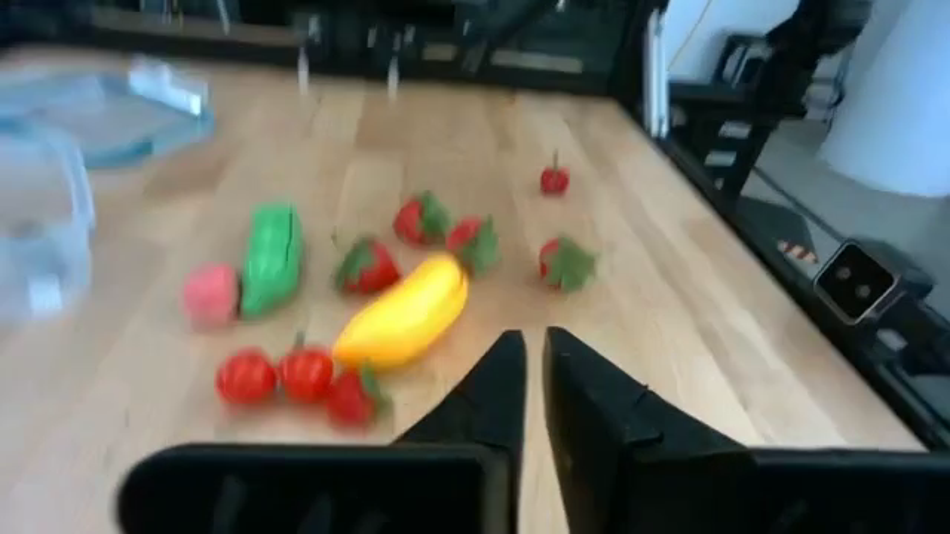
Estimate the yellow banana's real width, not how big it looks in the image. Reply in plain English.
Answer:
Somewhere near 1.4 in.
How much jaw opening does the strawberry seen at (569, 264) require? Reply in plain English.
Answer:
Somewhere near 1.3 in.
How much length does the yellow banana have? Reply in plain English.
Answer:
Maybe 3.2 in.
